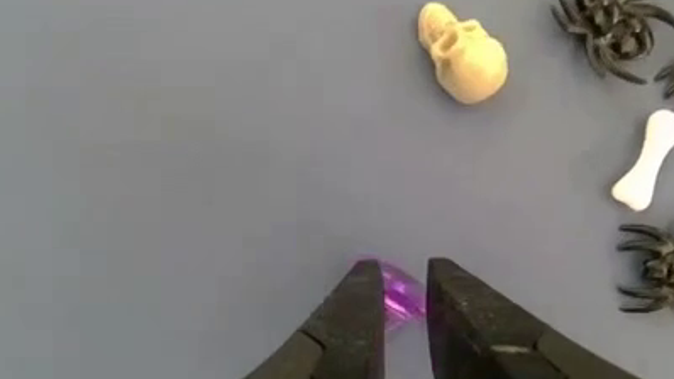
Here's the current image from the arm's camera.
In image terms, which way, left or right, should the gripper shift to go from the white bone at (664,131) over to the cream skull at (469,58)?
Left
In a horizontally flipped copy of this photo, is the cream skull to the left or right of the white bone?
Right
